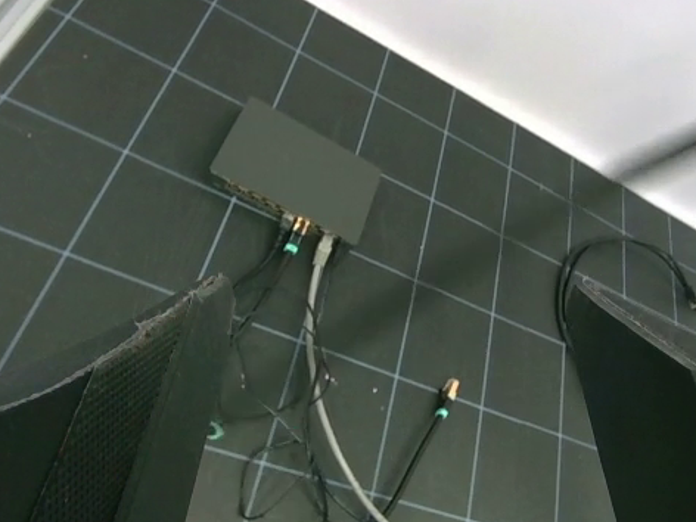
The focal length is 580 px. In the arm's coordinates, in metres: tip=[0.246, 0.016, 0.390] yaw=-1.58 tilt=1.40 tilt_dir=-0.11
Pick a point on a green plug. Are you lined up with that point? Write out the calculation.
Green plug: pixel (291, 245)
Where the gripper would land if lowered vertically: (160, 450)
Offset right in the picture ~ 0.080 m
Offset up in the picture ~ 0.185 m
Picture right, in the arm's axes = (cos(yaw), sin(yaw)) = (cos(-1.58), sin(-1.58)) = (-0.009, -1.000)
Picture up, in the arm's axes = (-sin(yaw), cos(yaw)) = (1.000, -0.009)
Move = offset right * picture right + offset up * picture up = 0.080 * (-0.009, -1.000) + 0.185 * (1.000, -0.009) = (0.184, -0.082) m
New position = tip + move = (0.246, 0.016) + (0.184, -0.082) = (0.430, -0.066) m
Distance to move = sqrt(0.184**2 + (-0.082)**2) = 0.201 m
Lined up (within 0.02 m)? 0.201 >= 0.02, so no
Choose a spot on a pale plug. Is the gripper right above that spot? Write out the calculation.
Pale plug: pixel (325, 251)
Where the gripper would land if lowered vertically: (160, 450)
Offset right in the picture ~ 0.114 m
Offset up in the picture ~ 0.186 m
Picture right, in the arm's axes = (cos(yaw), sin(yaw)) = (cos(-1.58), sin(-1.58)) = (-0.009, -1.000)
Picture up, in the arm's axes = (-sin(yaw), cos(yaw)) = (1.000, -0.009)
Move = offset right * picture right + offset up * picture up = 0.114 * (-0.009, -1.000) + 0.186 * (1.000, -0.009) = (0.185, -0.116) m
New position = tip + move = (0.246, 0.016) + (0.185, -0.116) = (0.431, -0.100) m
Distance to move = sqrt(0.185**2 + (-0.116)**2) = 0.218 m
Lined up (within 0.02 m)? 0.218 >= 0.02, so no
